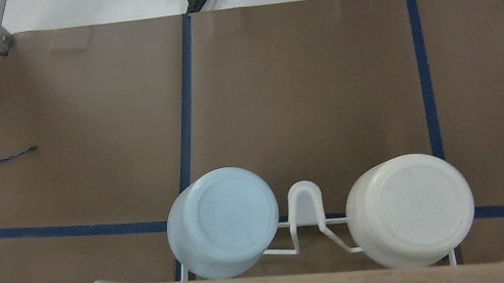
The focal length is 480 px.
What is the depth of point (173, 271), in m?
0.435
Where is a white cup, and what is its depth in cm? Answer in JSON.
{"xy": [410, 209], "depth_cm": 30.8}
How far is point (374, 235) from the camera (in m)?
0.312
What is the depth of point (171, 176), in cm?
46.7
